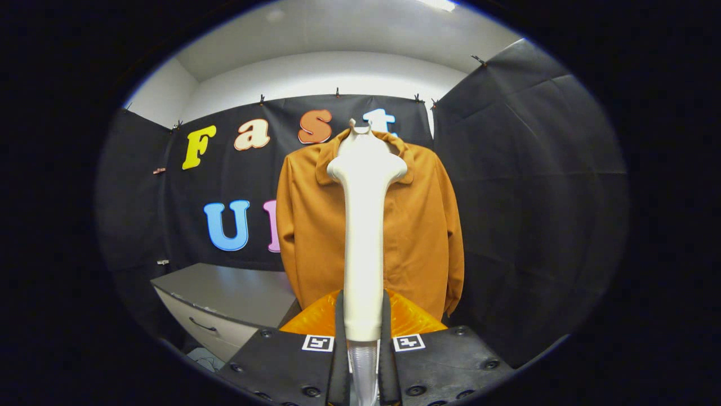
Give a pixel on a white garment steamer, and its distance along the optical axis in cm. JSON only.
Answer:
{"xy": [364, 225], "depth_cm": 13.1}

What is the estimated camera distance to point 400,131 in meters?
1.023

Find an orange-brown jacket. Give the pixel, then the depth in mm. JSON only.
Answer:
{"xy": [422, 225], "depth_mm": 403}

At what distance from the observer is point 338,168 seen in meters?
0.151

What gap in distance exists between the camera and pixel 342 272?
385mm

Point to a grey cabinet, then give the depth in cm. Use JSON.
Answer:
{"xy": [225, 299], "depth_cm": 29.4}

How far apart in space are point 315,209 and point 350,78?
4.036ft

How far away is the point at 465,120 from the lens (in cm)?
77.6

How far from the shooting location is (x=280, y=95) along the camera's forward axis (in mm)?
877

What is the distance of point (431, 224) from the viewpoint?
1.324 feet

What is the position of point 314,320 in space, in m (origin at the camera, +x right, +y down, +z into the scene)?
(-0.029, 0.073, 0.087)

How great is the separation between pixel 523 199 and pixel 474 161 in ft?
1.159

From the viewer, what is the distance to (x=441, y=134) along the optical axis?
1.014 meters

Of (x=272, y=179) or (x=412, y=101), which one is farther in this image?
(x=412, y=101)

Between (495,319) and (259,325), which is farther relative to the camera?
(495,319)

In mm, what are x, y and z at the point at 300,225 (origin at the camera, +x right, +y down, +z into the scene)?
(-141, 37, 386)

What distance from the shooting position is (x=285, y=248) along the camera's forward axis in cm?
37.5

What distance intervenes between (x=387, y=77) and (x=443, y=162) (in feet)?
2.881

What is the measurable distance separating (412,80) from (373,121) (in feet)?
2.195

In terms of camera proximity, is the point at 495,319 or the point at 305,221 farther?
the point at 495,319
